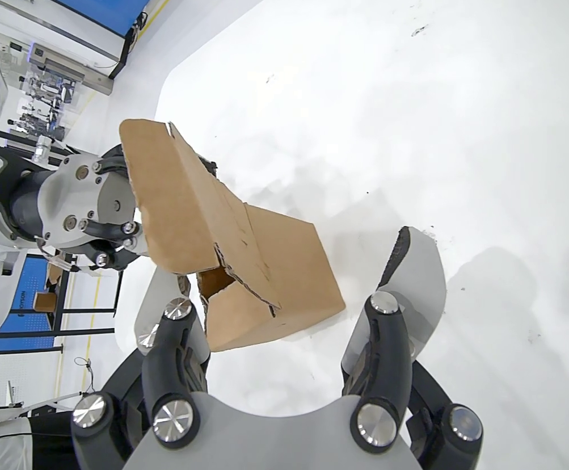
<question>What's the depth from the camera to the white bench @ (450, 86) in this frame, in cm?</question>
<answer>approx. 18.0 centimetres</answer>
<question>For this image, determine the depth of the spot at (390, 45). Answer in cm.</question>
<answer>approx. 21.9 centimetres</answer>
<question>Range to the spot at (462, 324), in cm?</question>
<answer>approx. 15.7 centimetres</answer>
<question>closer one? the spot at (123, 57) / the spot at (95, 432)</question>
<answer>the spot at (95, 432)</answer>
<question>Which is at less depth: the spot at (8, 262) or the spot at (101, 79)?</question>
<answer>the spot at (8, 262)</answer>
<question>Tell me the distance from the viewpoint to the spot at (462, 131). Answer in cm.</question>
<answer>approx. 17.1 centimetres</answer>
